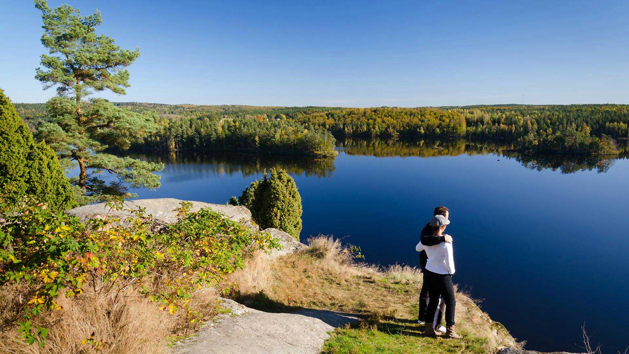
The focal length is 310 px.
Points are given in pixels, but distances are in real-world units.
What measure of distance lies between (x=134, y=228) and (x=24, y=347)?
1.34m

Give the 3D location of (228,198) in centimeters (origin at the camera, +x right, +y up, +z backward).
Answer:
(-1039, -256, -3794)

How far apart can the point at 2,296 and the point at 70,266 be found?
38.2 inches

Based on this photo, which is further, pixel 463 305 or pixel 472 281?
pixel 472 281

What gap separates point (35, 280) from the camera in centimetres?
269

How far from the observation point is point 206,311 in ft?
13.2

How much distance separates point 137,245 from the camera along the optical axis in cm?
361

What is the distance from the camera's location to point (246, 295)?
538 cm

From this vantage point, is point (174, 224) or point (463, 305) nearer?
point (174, 224)

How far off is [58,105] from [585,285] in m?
28.2

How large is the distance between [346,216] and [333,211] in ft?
7.01

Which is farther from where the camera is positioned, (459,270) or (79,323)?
(459,270)

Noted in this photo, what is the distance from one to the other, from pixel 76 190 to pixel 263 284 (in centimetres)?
933

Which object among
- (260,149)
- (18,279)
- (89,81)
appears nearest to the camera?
(18,279)

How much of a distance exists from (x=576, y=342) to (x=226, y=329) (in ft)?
56.3

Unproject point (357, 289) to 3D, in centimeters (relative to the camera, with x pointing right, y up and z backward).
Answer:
(95, -245, -684)

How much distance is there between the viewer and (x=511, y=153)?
76375mm

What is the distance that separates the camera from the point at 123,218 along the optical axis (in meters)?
5.73

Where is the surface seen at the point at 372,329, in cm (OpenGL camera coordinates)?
(86, -226, -464)

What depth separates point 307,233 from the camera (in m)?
26.4

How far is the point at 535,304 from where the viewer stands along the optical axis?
54.9 feet

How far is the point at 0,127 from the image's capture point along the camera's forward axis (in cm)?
768

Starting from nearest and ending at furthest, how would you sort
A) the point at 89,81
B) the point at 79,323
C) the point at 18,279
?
the point at 18,279 < the point at 79,323 < the point at 89,81
